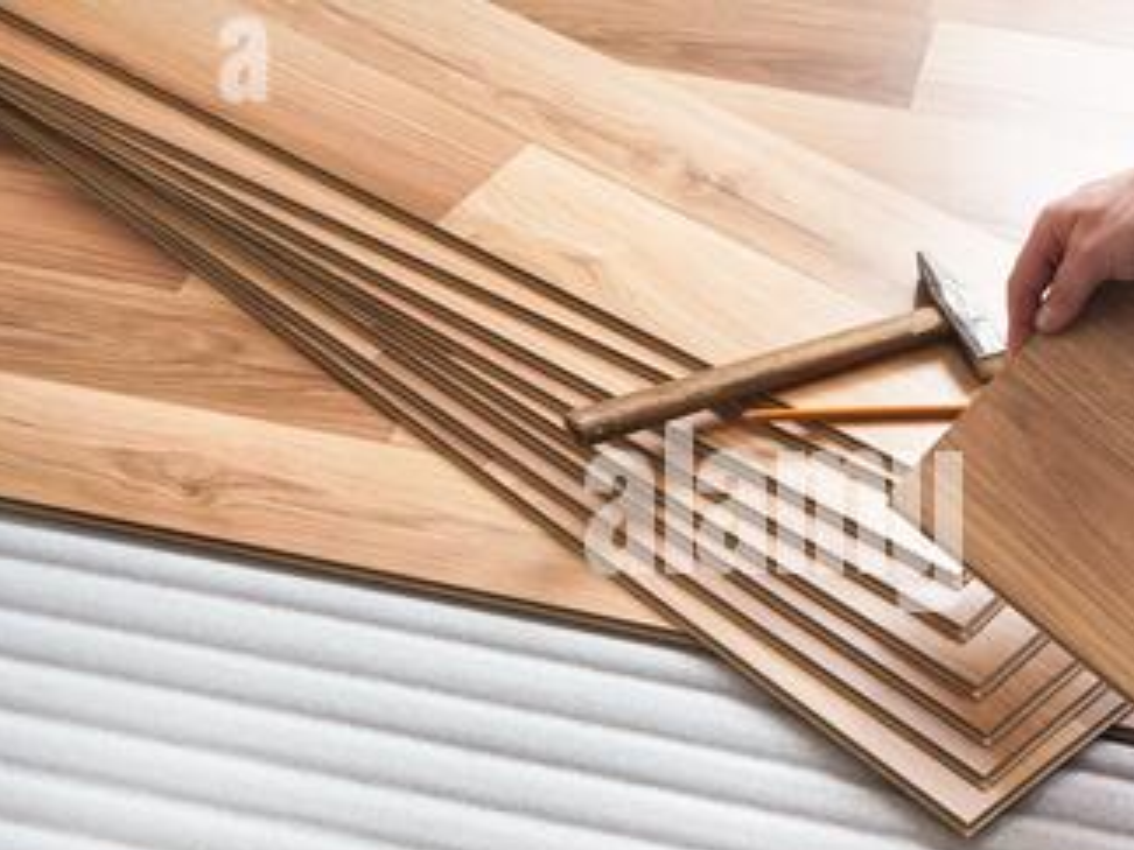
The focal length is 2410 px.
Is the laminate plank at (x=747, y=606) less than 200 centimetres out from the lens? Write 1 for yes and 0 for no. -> 1
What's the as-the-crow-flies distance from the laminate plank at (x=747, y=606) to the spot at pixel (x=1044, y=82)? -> About 64 centimetres
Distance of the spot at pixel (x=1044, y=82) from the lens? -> About 202 centimetres
